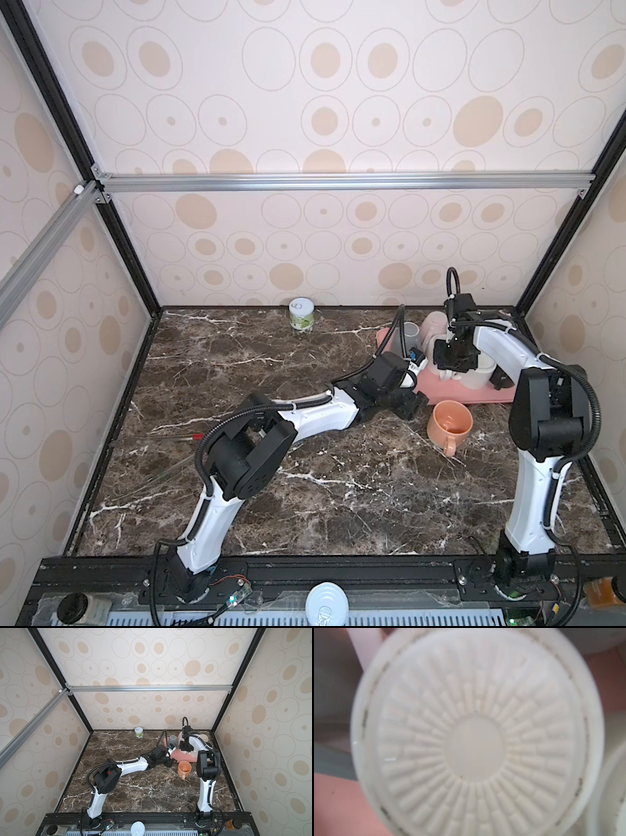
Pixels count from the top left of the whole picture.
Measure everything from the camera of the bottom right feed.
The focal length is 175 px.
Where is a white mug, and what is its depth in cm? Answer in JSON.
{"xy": [478, 742], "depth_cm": 5.4}
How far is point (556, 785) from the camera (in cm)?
5.6
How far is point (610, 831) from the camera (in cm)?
6.6
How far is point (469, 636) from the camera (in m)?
0.05
